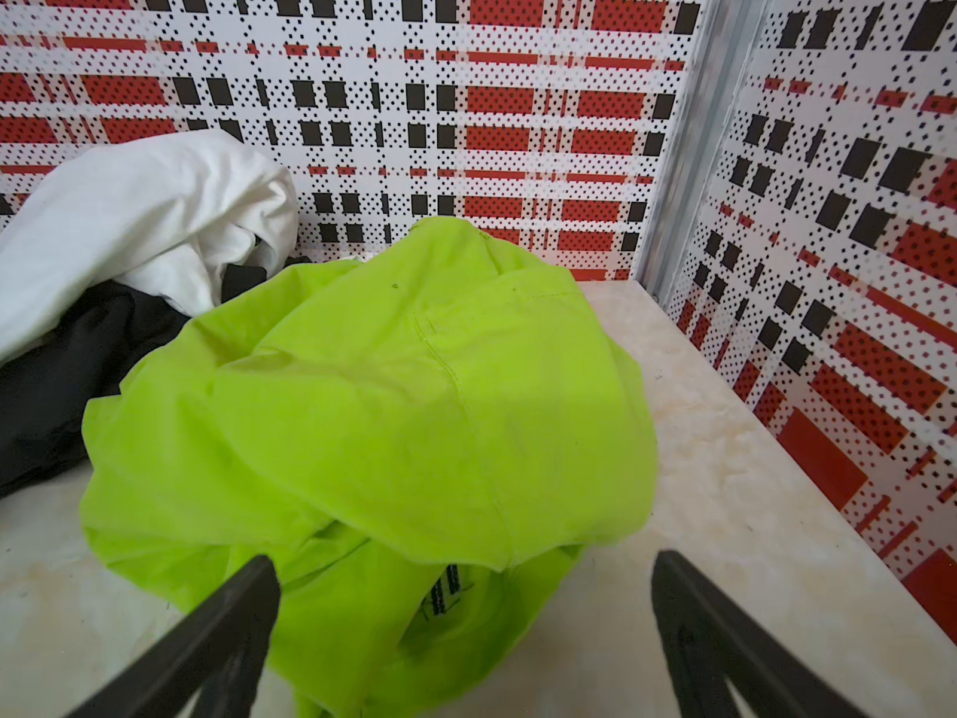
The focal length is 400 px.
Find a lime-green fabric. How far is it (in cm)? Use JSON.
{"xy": [392, 420], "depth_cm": 13.2}
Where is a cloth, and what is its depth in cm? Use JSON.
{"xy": [17, 447], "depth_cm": 20.5}
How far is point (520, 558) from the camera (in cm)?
13.0
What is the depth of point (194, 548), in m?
0.18
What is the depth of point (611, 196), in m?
0.46
